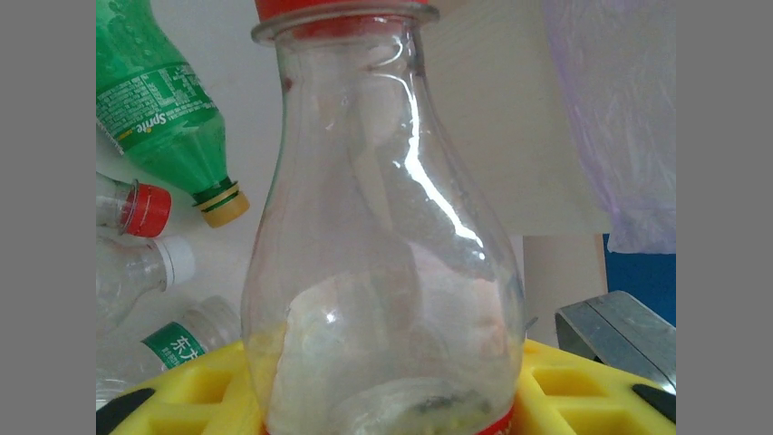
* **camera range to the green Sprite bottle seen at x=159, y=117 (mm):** 193
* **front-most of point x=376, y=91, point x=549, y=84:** point x=376, y=91
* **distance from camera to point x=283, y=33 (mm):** 64
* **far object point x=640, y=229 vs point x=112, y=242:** point x=640, y=229
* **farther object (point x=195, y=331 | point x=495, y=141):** point x=495, y=141
